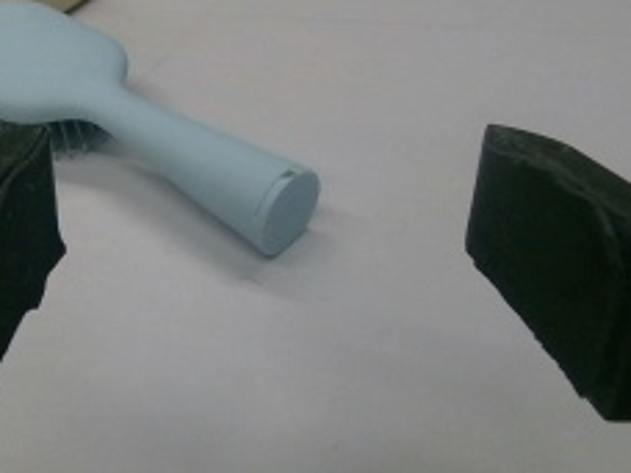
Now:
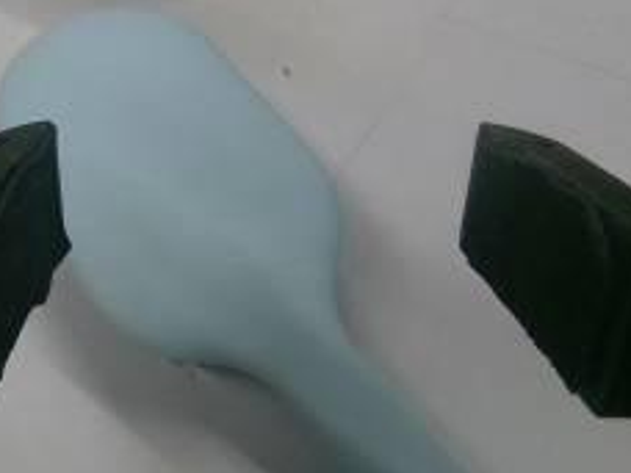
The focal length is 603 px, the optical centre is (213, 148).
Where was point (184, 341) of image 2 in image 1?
[36, 104]
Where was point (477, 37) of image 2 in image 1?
[224, 18]
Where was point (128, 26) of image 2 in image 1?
[1, 3]
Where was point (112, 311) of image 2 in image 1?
out of view
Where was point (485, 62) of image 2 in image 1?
[229, 26]
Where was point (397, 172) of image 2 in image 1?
[176, 72]
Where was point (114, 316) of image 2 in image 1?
out of view
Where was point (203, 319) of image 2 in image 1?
[46, 90]
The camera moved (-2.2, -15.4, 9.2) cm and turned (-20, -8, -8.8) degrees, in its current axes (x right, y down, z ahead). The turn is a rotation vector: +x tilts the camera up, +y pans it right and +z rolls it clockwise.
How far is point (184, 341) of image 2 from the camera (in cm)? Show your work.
Same point in image 1: (36, 104)
Lens distortion: small
Without the rotation = (36, 104) rotated by (20, 8, 8.8) degrees = (138, -140)
Disparity in y = -140 − 341 = -481 px
Pixels from centre = -140 − 148 = -288 px
Depth = (focal length × move down − pixels from centre × move ahead) / disparity = (603 × (-15.4) − (-288) × 9.2) / (-481) = (-9286.2 − (-2649.6)) / (-481) = -6636.6 / (-481) = 13.8 cm
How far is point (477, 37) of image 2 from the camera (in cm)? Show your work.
Same point in image 1: (224, 18)
Lens distortion: small
Without the rotation = (224, 18) rotated by (20, 8, 8.8) degrees = (359, -224)
Disparity in y = -224 − 37 = -261 px
Pixels from centre = -224 − 148 = -372 px
Depth = (focal length × move down − pixels from centre × move ahead) / disparity = (603 × (-15.4) − (-372) × 9.2) / (-261) = (-9286.2 − (-3422.4)) / (-261) = -5863.8 / (-261) = 22.5 cm
